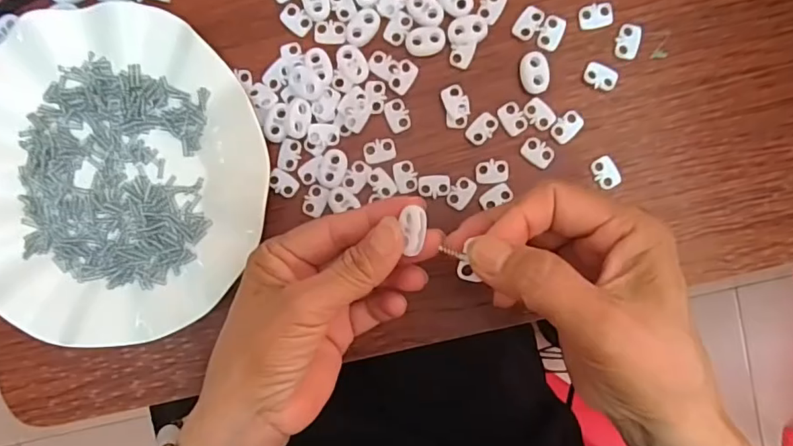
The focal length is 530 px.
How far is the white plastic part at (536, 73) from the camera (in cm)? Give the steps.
Opposite edges: (534, 51), (534, 95)
Physical span ≈ 2.5 cm
Span in pixels = 95 - 51 = 44 px
Distance from the camera = focal length · physical span / span in pixels = 530 · 2.5 / 44 = 30.1 cm
